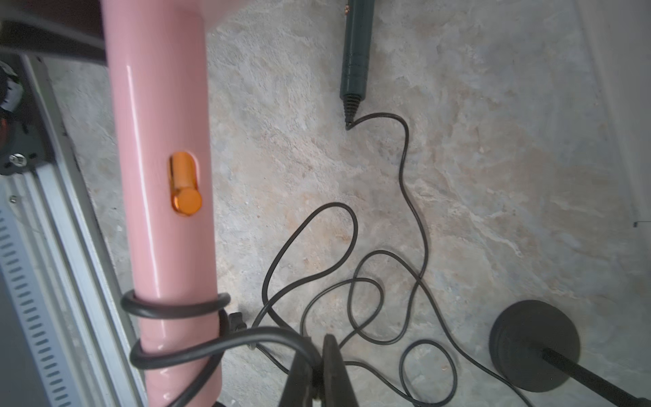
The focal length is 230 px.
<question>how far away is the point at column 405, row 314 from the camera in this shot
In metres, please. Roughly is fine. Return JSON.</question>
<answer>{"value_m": 0.32}</answer>
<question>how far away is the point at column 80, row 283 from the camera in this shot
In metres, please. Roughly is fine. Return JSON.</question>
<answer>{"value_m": 0.32}</answer>
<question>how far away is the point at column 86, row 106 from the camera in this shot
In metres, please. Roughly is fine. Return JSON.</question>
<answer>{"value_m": 0.31}</answer>
